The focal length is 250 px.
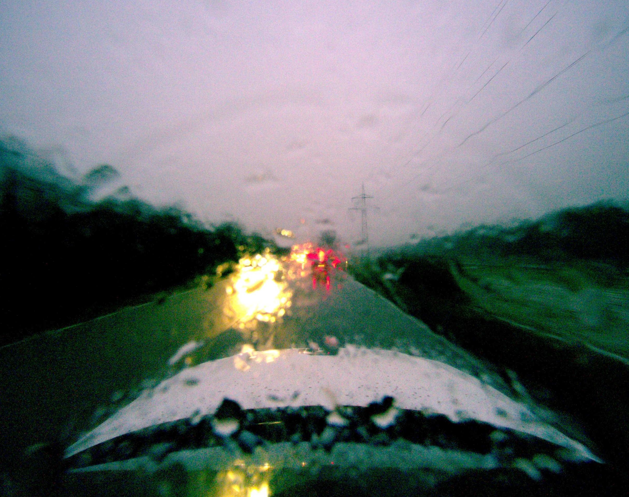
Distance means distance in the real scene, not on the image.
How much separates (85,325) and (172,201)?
1613 centimetres

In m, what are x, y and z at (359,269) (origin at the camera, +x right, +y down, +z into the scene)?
(3.66, 1.67, 20.36)

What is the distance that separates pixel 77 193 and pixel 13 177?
99.1 inches

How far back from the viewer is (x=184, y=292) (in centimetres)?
1050

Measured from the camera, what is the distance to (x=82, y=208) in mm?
11943

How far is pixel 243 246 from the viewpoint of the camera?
129ft

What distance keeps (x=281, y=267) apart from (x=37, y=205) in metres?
11.7

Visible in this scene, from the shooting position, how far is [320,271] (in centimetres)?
2052

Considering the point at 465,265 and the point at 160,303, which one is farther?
the point at 465,265

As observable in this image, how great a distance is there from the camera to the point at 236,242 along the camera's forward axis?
32495 mm

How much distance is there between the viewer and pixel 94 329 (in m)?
5.42

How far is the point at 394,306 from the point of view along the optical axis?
7182mm

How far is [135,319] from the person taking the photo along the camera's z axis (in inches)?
246

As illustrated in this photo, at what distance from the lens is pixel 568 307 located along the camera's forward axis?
19832 mm

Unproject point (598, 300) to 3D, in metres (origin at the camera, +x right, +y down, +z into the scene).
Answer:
(24.64, 4.50, 21.79)

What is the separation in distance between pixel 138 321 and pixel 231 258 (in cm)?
2521

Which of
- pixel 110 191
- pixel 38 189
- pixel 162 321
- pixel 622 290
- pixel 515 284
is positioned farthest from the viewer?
pixel 515 284

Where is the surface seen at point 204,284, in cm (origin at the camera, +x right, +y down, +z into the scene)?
(-577, 189, 1323)

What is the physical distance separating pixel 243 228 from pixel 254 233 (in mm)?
13772

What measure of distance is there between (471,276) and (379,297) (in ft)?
19.4

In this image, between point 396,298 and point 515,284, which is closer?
point 396,298

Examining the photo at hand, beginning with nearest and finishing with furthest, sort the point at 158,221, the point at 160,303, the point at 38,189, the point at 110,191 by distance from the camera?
the point at 160,303 → the point at 38,189 → the point at 110,191 → the point at 158,221
